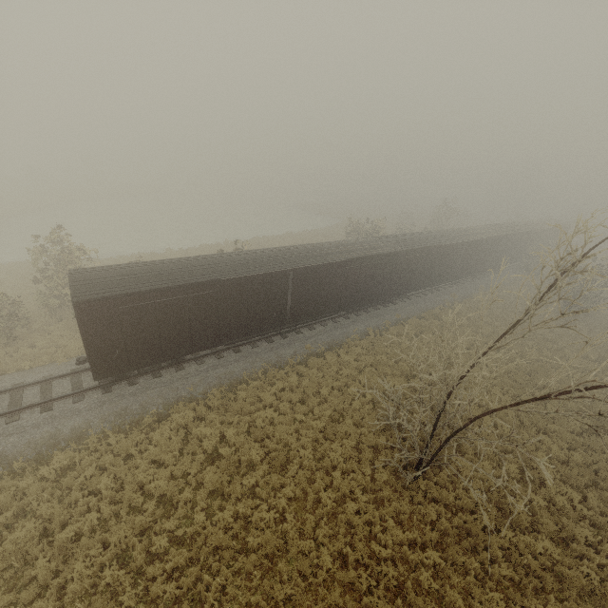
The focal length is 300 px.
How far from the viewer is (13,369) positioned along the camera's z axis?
1484 cm

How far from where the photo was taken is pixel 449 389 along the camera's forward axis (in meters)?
8.88

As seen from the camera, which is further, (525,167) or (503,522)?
(525,167)

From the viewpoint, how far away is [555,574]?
9.30 meters

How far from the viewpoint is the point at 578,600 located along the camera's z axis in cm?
865

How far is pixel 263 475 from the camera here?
1124 centimetres

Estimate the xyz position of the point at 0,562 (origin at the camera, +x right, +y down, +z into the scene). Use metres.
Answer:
(-8.10, 6.91, 8.12)

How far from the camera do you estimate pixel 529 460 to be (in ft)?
40.9

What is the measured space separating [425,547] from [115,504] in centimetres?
1013

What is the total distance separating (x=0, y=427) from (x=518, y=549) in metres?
18.7

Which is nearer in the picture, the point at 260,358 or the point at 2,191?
the point at 260,358

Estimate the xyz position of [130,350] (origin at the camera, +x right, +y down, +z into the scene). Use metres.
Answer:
(-7.27, 1.93, 12.75)

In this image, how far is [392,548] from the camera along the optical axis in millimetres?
9539

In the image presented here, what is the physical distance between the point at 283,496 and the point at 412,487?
469 centimetres

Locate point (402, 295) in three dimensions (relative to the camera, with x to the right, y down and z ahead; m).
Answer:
(7.87, -0.65, 24.34)

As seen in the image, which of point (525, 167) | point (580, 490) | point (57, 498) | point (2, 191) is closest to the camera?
point (57, 498)

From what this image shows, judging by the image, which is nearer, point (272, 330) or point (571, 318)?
point (272, 330)

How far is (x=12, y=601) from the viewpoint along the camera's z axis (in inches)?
297

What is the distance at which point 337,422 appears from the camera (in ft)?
45.6

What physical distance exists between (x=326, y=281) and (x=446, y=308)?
12.3 meters

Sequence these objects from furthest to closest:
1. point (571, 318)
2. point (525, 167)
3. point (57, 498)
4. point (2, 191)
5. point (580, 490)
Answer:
point (525, 167)
point (2, 191)
point (571, 318)
point (580, 490)
point (57, 498)
